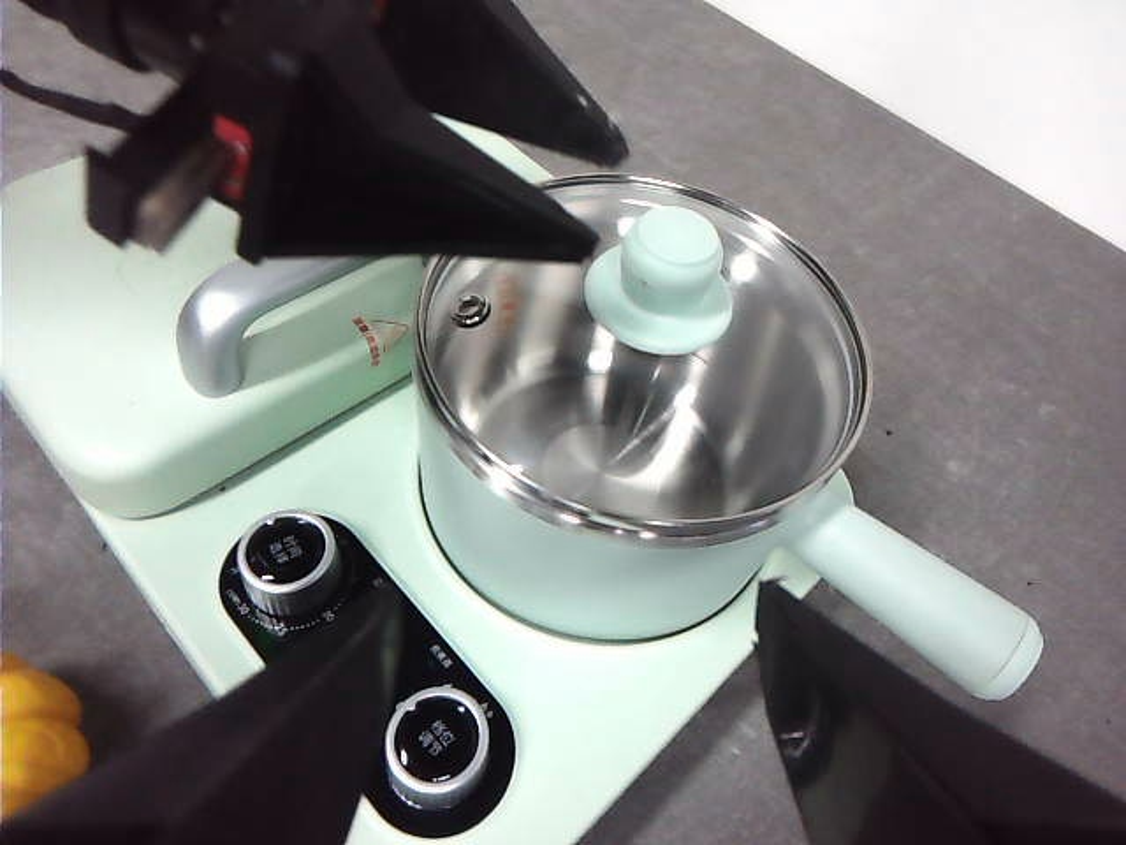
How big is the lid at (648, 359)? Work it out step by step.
True span ~ 15.2 cm
Endpoints: (422, 313), (866, 405)
Apparent span = sqrt((866 - 422)**2 + (405 - 313)**2) = 453 px
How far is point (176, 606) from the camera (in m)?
0.285
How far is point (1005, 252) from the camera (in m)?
0.571
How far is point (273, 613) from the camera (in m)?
0.282
